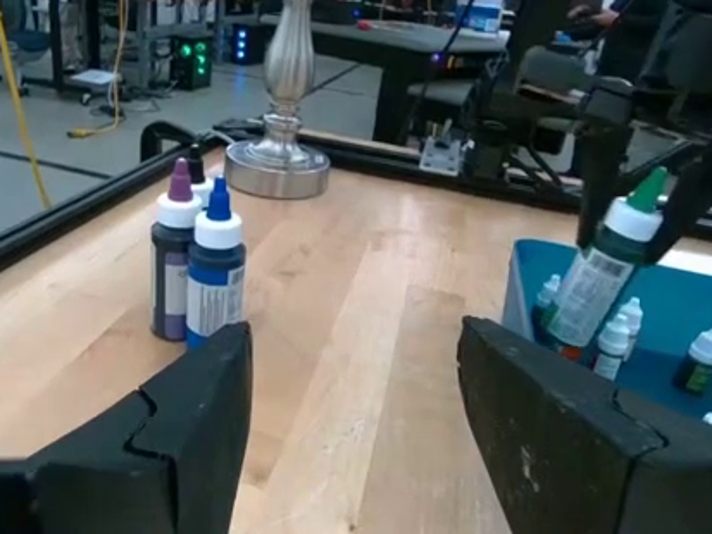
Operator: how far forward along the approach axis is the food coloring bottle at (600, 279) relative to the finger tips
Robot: 194 millimeters or so.
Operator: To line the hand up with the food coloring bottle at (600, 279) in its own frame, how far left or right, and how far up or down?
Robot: Go 161 millimeters right and 76 millimeters down.
